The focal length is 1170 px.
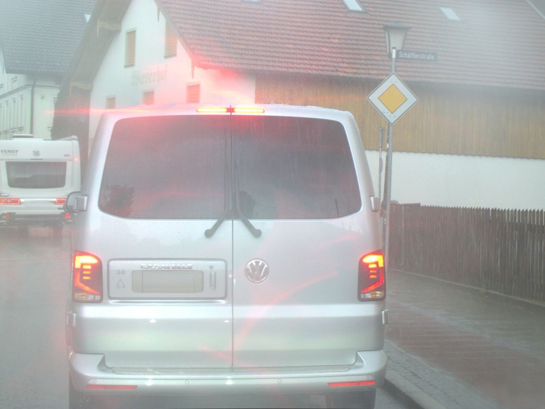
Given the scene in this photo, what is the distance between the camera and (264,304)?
20.7 feet

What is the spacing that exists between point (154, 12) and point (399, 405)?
35.7 metres

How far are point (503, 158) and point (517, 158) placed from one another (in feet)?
1.75

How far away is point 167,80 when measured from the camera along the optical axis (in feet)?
130

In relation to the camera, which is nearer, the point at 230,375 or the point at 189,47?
the point at 230,375

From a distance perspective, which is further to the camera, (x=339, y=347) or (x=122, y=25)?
(x=122, y=25)

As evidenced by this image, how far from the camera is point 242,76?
34820 mm

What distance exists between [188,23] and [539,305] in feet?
80.5

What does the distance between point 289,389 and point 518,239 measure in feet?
26.0

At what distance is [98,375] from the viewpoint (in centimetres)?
614

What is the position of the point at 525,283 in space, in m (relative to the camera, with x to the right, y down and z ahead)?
(2.96, 0.91, 13.69)

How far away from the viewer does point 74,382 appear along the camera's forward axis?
6.16 m

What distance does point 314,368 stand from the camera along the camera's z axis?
632 centimetres

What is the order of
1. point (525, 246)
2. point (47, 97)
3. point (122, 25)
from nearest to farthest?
point (525, 246)
point (122, 25)
point (47, 97)

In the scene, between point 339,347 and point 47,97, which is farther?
point 47,97

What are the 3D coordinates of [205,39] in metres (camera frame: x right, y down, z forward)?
(-2.01, -4.92, 34.99)

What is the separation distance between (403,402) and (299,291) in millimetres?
810

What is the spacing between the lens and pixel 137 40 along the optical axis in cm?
4236

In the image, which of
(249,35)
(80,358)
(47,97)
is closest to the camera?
(80,358)

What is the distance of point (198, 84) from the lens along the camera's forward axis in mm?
37097

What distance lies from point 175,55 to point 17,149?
10.5m

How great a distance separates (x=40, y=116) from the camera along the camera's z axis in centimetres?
5936

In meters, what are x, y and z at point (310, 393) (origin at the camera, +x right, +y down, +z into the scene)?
(0.20, 1.01, 6.31)
